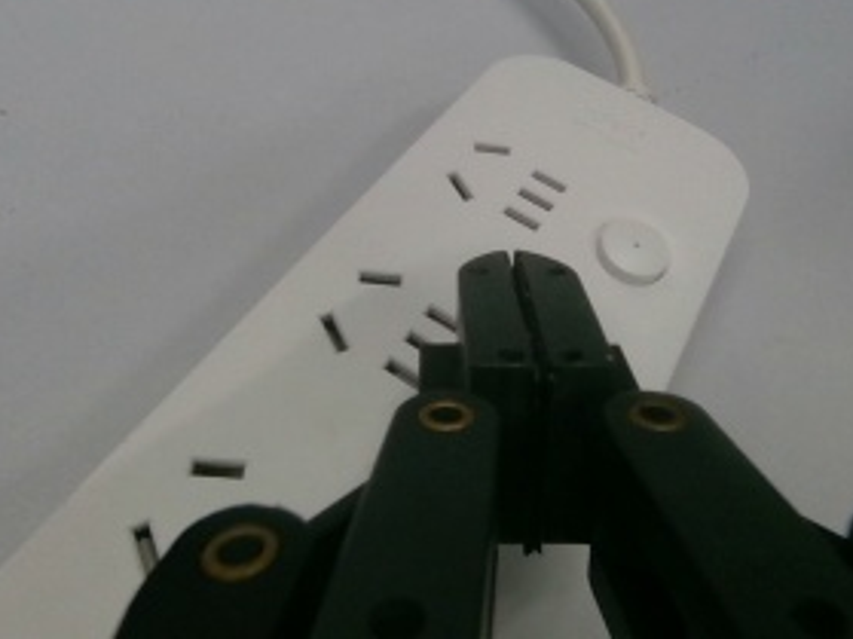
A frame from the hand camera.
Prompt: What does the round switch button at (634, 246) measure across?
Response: 1.4 centimetres.

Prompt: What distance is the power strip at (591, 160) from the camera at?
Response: 14.3 centimetres.

